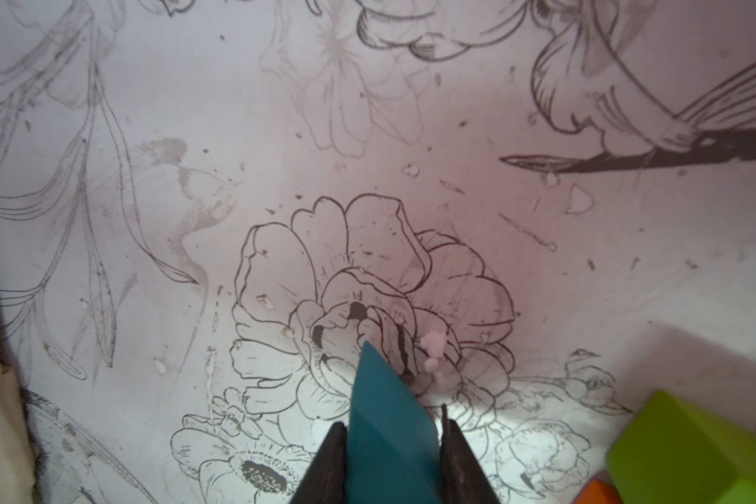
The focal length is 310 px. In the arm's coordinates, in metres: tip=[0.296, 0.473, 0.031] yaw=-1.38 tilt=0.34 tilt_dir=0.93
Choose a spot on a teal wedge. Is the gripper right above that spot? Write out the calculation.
Teal wedge: pixel (389, 463)
Spot straight below the gripper: (394, 440)
Gap right in the image ≈ 0.002 m
Gap up in the image ≈ 0.004 m
Image right, in the arm's axes = (cos(yaw), sin(yaw)) = (cos(-1.38), sin(-1.38)) = (0.190, -0.982)
Image up, in the arm's axes = (-sin(yaw), cos(yaw)) = (0.982, 0.190)
Move = gap right * image right + gap up * image up = 0.002 * (0.190, -0.982) + 0.004 * (0.982, 0.190) = (0.004, -0.001) m
Target = tip + move = (0.296, 0.473) + (0.004, -0.001) = (0.300, 0.472) m
Length of the move = sqrt(0.004^2 + (-0.001)^2) = 0.004 m
Lined up (within 0.02 m)? 0.004 < 0.02, so yes
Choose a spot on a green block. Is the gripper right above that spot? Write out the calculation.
Green block: pixel (700, 469)
Spot straight below the gripper: (394, 440)
Gap right in the image ≈ 0.075 m
Gap up in the image ≈ 0.011 m, after correcting for the viewing angle (in raw pixels, the point is below the landing spot)
Image right, in the arm's axes = (cos(yaw), sin(yaw)) = (cos(-1.38), sin(-1.38)) = (0.190, -0.982)
Image up, in the arm's axes = (-sin(yaw), cos(yaw)) = (0.982, 0.190)
Move = gap right * image right + gap up * image up = 0.075 * (0.190, -0.982) + 0.011 * (0.982, 0.190) = (0.025, -0.072) m
Target = tip + move = (0.296, 0.473) + (0.025, -0.072) = (0.321, 0.401) m
Length of the move = sqrt(0.025^2 + (-0.072)^2) = 0.076 m
Lined up (within 0.02 m)? 0.076 >= 0.02, so no
